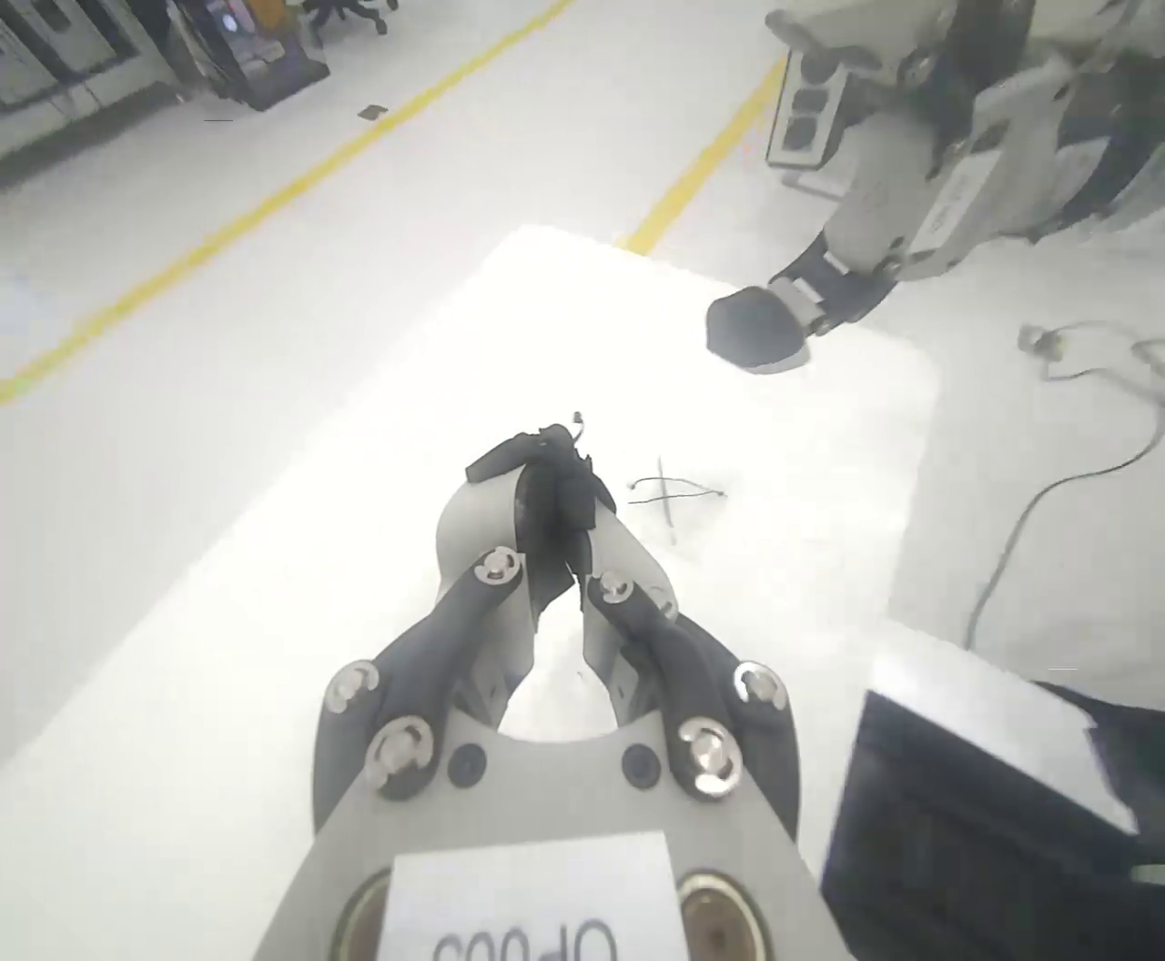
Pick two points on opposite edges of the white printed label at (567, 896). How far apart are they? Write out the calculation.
True size ≈ 3.4 cm
Edges: (388, 896), (676, 896)
Apparent size = 676 - 388 = 288 px
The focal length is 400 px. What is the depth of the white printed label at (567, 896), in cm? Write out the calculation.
Distance = focal length * true size / apparent size = 400 * 3.4 / 288 = 4.7 cm
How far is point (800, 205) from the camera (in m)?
1.643
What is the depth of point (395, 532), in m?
0.415
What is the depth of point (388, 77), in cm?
218.7
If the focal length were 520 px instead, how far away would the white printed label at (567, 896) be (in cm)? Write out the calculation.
Distance = focal length * true size / apparent size = 520 * 3.4 / 288 = 6.1 cm
